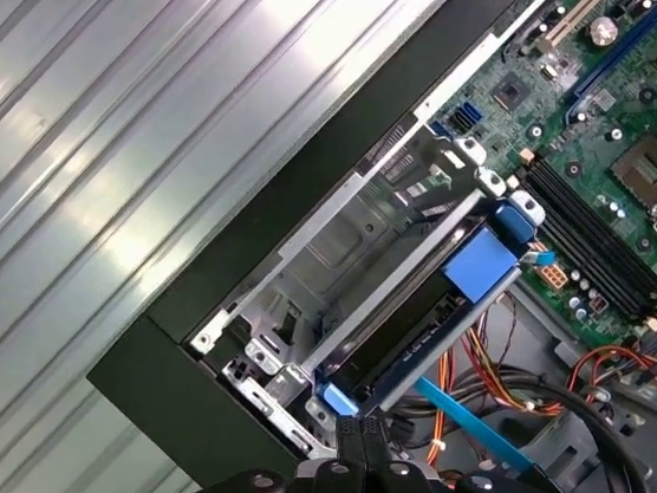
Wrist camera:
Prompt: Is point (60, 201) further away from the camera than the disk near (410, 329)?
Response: yes

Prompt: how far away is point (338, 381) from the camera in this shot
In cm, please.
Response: Depth: 19.9 cm.

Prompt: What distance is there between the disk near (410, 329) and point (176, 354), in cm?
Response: roughly 9.7 cm

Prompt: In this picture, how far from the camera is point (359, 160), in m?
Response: Maybe 0.180 m.

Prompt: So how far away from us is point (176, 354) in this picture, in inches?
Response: It's about 7.0 in away.

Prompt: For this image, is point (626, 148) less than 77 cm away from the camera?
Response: yes

